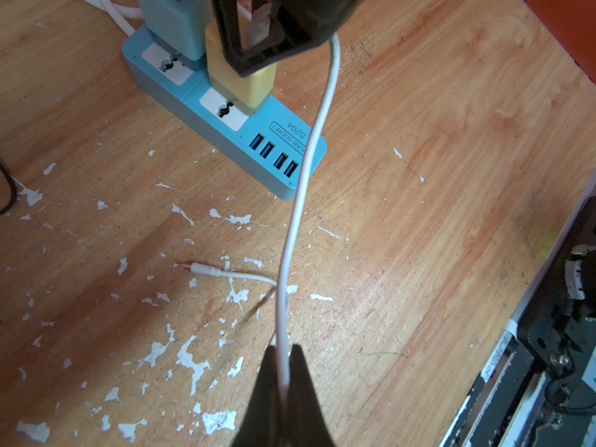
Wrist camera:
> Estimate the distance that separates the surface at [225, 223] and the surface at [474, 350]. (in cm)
About 24.5 cm.
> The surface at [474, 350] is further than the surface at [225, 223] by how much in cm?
About 4.4 cm.
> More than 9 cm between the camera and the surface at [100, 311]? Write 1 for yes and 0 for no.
1
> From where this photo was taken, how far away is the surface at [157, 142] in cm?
About 19.1 cm.
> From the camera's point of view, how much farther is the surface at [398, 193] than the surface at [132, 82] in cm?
About 5.2 cm.
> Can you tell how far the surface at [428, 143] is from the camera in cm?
About 26.3 cm.
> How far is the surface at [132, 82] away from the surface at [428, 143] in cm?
About 27.7 cm.
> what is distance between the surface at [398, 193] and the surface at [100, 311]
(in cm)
About 25.7 cm.
